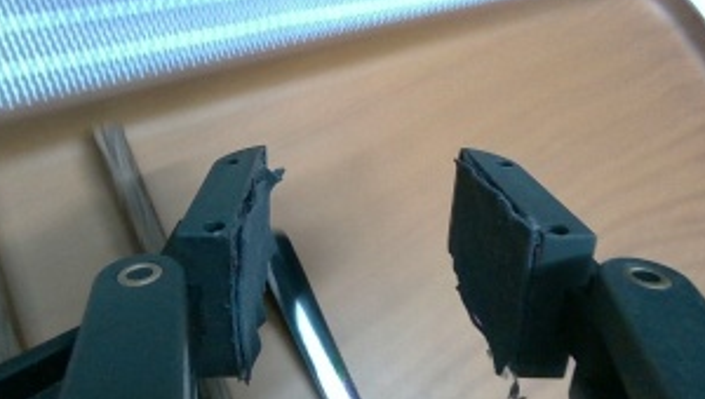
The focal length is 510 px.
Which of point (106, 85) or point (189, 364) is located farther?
point (106, 85)

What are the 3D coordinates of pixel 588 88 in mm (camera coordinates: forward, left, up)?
(221, -99, 48)

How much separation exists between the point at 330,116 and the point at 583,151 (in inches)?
4.33

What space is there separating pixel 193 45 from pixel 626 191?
0.171 m

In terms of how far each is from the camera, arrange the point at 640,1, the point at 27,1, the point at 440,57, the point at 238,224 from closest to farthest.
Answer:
the point at 238,224
the point at 27,1
the point at 440,57
the point at 640,1

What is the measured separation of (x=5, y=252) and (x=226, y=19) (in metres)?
0.087

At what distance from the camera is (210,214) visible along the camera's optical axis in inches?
3.03

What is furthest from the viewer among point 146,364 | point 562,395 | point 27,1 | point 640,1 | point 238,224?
point 640,1

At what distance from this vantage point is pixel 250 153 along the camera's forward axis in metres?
0.099

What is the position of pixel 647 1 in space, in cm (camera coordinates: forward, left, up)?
(27.6, -15.6, 10.6)

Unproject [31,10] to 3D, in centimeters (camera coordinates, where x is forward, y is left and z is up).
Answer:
(12.0, 8.1, 4.8)

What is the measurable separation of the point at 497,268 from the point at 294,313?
2.16 inches

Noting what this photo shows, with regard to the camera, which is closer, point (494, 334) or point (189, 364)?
point (189, 364)

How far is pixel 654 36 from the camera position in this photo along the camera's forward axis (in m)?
0.268

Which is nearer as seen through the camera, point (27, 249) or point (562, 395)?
point (27, 249)

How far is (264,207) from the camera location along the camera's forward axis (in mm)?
94

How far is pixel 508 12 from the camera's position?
206mm

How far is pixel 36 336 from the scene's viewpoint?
96 mm

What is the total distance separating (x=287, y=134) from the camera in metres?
0.140

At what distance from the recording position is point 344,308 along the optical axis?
0.131 m

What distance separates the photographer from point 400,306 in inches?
5.49
